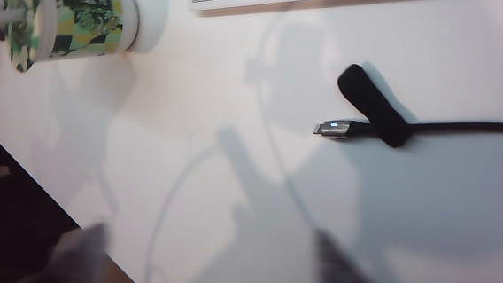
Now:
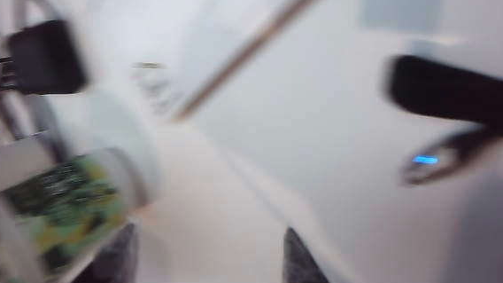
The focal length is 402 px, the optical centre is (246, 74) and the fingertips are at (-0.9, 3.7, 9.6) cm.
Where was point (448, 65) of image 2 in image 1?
[374, 83]
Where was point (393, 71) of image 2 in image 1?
[348, 70]
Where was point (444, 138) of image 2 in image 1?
[349, 120]
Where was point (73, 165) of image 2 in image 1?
out of view
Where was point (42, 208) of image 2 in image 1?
[75, 6]
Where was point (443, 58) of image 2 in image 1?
[375, 78]
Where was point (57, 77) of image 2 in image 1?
out of view
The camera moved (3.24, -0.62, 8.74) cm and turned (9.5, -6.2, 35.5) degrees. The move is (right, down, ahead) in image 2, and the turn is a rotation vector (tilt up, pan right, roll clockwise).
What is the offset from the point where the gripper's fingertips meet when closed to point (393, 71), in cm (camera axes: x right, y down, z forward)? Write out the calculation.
Match in image 1: (348, 70)
Lens distortion: small, but there's too little parallax to triangulate reliably
Estimated depth ≈ 12.6 cm
Right of the camera = (x - centre x) × depth / focal length = (393 - 246) × 12.6 / 402 = 4.6 cm
Down from the camera = (y - centre y) × depth / focal length = (71 - 74) × 12.6 / 402 = -0.1 cm
From the fingertips = (right, down, depth) - fingertips = (4.6, -0.1, 12.6) - (-0.9, 3.7, 9.6) = (5.5, -3.8, 3.0) cm
Between the fingers? no
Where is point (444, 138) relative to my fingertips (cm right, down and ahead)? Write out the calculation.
Match in image 1: (349, 120)
Lens distortion: small
Corrected for the turn = (349, 120) rotated by (-9.5, 6.2, -35.5) degrees = (425, 101)
Parallax in y = 101 - 138 = -37 px
Pixels from centre = 101 - 74 = 27 px
Depth = (focal length × move down - pixels from centre × move ahead) / parallax = (402 × (-0.62) - 27 × 8.74) / (-37) = (-249.24 - 235.98) / (-37) = -485.22 / (-37) = 13.1 cm
Right of the camera = (x - centre x) × depth / focal length = (444 - 246) × 13.1 / 402 = 6.5 cm
Down from the camera = (y - centre y) × depth / focal length = (138 - 74) × 13.1 / 402 = 2.1 cm
From the fingertips = (right, down, depth) - fingertips = (6.5, 2.1, 13.1) - (-0.9, 3.7, 9.6) = (7.4, -1.6, 3.5) cm
Between the fingers? no
